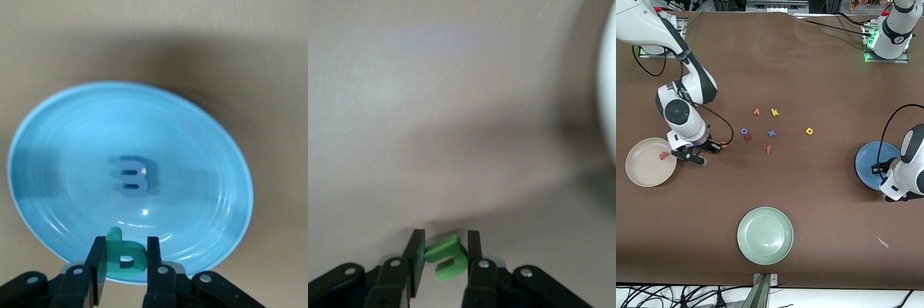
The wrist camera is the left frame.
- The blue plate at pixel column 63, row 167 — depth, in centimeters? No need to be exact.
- 21 cm
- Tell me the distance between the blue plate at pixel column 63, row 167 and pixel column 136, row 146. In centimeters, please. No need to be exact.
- 7 cm
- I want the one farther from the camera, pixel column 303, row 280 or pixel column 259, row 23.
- pixel column 303, row 280
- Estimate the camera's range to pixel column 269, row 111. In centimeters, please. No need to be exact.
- 18 cm
